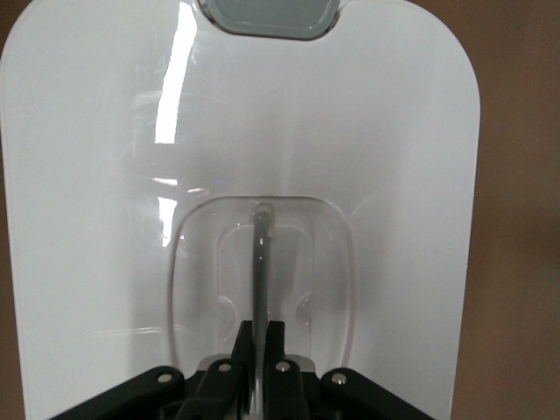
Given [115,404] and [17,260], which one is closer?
[115,404]

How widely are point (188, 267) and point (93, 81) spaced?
0.118 m

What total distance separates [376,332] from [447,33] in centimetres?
20.2

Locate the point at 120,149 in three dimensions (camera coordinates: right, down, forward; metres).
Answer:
(-0.094, -0.037, 0.195)

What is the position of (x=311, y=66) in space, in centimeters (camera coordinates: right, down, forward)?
(1.7, -8.8, 20.2)

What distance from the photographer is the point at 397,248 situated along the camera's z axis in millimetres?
226

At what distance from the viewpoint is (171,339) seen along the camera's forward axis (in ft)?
0.685

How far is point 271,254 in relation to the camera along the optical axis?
8.34 inches

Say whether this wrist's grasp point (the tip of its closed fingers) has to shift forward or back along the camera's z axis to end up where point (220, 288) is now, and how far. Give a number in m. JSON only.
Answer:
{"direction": "forward", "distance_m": 0.044}

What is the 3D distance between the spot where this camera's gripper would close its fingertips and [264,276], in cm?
4.7

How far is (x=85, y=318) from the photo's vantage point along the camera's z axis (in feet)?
0.652

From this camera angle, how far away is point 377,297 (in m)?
0.228

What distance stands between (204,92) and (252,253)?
0.323 feet

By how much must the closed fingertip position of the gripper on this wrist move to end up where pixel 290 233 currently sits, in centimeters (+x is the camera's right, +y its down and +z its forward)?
(1.5, -5.0, 5.0)

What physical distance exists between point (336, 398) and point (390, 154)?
0.516 ft

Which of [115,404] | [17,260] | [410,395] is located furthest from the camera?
[410,395]

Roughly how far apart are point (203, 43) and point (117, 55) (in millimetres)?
48

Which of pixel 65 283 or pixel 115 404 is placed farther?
pixel 65 283

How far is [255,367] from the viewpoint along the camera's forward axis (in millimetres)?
150

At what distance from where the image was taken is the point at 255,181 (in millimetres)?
208

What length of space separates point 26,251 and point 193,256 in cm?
9.1

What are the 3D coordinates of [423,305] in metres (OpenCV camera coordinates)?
(0.099, 0.065, 0.237)

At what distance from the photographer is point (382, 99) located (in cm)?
21.2

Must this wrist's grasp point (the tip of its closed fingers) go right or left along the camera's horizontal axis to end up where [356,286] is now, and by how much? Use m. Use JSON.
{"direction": "right", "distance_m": 0.059}

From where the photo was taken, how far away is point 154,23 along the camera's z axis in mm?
184

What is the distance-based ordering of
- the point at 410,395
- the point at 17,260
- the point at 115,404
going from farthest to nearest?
the point at 410,395 → the point at 17,260 → the point at 115,404

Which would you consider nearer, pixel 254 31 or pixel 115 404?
pixel 115 404
